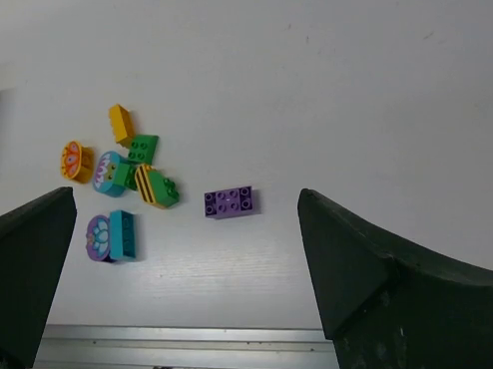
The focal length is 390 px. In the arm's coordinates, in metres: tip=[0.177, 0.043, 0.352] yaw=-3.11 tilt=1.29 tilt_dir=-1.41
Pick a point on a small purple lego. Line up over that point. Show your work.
Small purple lego: at (233, 202)
Where the gripper would land: (321, 271)
Offset right in the picture: about -0.093 m
Offset up in the picture: about 0.082 m
Picture right, in the arm's axes = (cos(yaw), sin(yaw)) = (cos(-3.11), sin(-3.11)) = (-1.000, -0.032)
Picture up, in the arm's axes = (-sin(yaw), cos(yaw)) = (0.032, -1.000)
Move = offset right * picture right + offset up * picture up = -0.093 * (-1.000, -0.032) + 0.082 * (0.032, -1.000) = (0.096, -0.079) m
Goal = tip + move = (0.177, 0.043) + (0.096, -0.079) = (0.273, -0.036) m
Distance to move = sqrt(0.096^2 + (-0.079)^2) = 0.124 m
Lined up before the move (within 0.02 m)? 0.124 >= 0.02, so no
